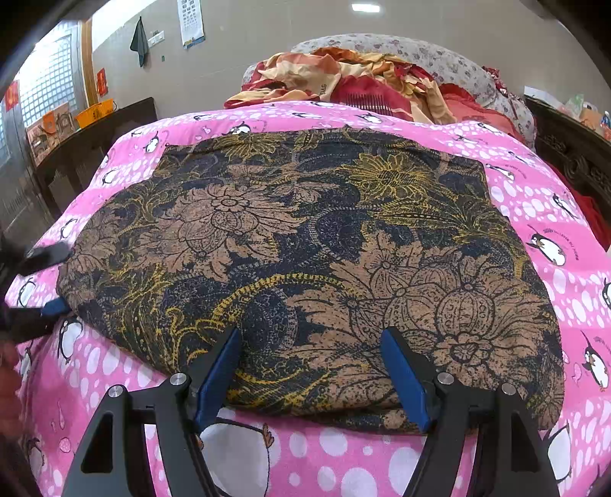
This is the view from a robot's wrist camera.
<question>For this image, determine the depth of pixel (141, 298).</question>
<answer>around 126 mm</answer>
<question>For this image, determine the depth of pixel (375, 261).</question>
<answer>around 148 mm</answer>
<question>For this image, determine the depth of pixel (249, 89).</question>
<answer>around 560 mm</answer>
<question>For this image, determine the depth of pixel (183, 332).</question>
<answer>around 114 mm</answer>
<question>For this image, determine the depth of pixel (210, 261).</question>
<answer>around 148 mm</answer>
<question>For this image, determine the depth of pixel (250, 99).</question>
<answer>around 451 mm</answer>
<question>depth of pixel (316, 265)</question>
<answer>around 145 mm</answer>
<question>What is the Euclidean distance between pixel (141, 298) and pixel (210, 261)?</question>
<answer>around 55 mm</answer>
